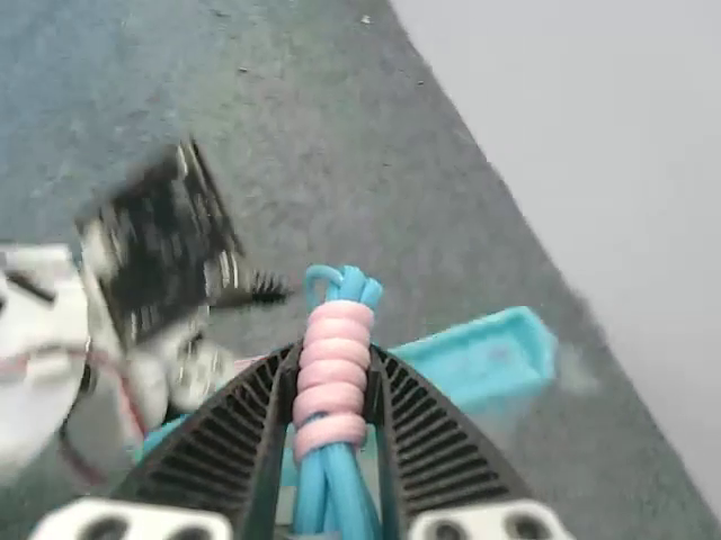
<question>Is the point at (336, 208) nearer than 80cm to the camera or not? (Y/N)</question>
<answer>Y</answer>
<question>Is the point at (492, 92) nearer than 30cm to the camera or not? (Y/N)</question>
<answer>N</answer>
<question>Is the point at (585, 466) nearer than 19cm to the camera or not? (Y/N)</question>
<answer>N</answer>
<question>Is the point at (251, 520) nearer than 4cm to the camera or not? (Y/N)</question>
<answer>N</answer>
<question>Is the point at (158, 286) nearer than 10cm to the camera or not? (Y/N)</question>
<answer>N</answer>
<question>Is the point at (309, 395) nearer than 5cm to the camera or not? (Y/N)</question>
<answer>N</answer>
